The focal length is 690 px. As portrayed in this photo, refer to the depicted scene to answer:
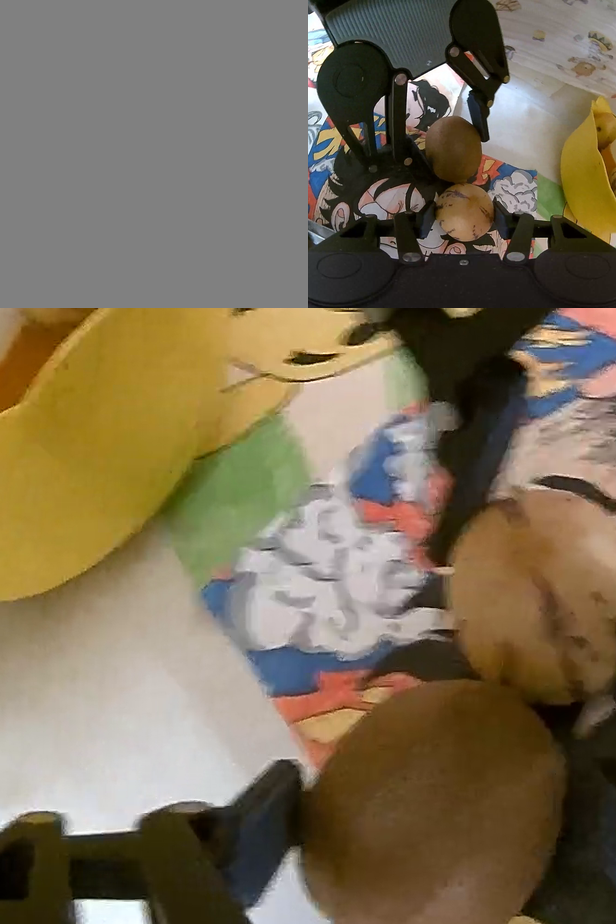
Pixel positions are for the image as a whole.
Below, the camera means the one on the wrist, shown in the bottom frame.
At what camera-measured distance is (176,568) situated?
0.248 m

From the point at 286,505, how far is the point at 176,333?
7.3cm

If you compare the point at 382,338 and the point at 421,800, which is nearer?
the point at 421,800

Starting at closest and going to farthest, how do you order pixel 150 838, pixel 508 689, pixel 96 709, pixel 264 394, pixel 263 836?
pixel 150 838
pixel 263 836
pixel 508 689
pixel 96 709
pixel 264 394

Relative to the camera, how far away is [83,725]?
0.234m

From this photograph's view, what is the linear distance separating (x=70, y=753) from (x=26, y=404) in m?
0.120

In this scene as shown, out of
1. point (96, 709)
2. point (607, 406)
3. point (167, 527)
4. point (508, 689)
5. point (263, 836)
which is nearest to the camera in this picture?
point (263, 836)

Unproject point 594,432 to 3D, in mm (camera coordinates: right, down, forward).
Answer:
(88, -58, 196)

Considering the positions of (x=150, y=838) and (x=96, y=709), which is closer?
(x=150, y=838)

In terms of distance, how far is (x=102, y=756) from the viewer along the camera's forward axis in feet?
0.736

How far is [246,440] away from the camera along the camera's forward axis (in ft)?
0.889

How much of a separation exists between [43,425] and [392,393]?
5.06 inches

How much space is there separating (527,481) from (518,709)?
0.290 feet

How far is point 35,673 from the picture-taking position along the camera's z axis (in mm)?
257

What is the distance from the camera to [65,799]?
22.3 centimetres

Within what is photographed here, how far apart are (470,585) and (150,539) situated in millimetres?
153

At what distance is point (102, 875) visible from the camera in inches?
3.47

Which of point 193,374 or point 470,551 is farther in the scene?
point 193,374

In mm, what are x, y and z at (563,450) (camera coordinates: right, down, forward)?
(78, -52, 198)

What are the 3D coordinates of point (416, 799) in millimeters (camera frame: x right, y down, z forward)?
(20, 35, 126)

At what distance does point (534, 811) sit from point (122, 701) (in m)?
0.150

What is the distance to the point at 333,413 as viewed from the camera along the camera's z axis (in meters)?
0.257

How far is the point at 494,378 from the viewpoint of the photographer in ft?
0.411
